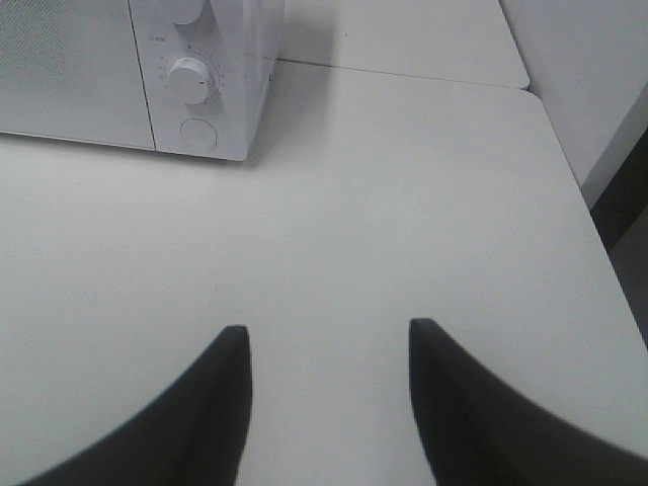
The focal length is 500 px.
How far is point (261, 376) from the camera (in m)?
0.376
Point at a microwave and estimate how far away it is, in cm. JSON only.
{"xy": [152, 75], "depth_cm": 44.8}
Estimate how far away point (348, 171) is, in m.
0.541
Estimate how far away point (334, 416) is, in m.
0.360
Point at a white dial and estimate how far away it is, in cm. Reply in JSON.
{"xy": [192, 83], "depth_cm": 43.4}
